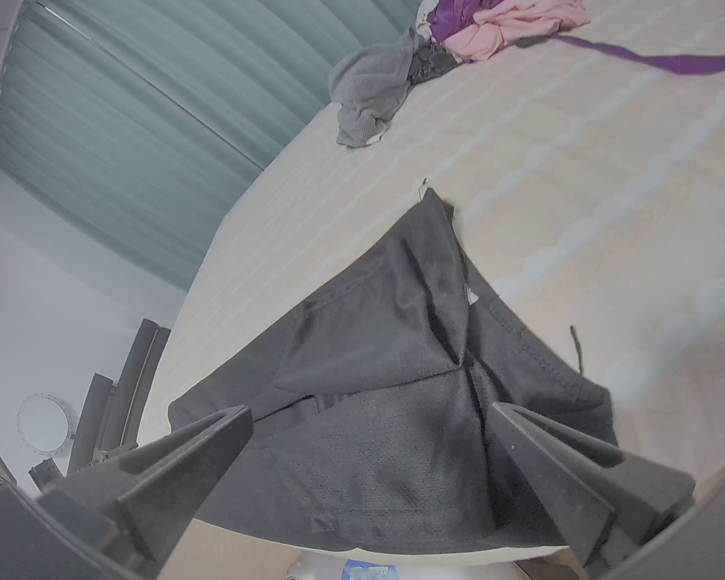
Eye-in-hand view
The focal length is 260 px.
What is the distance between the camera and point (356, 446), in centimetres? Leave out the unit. 14.4
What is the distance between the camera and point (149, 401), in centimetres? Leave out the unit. 71.8
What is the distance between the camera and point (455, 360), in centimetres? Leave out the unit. 12.8
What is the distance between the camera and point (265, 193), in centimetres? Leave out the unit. 83.4
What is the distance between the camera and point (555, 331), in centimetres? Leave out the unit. 11.1
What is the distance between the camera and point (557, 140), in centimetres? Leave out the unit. 15.6
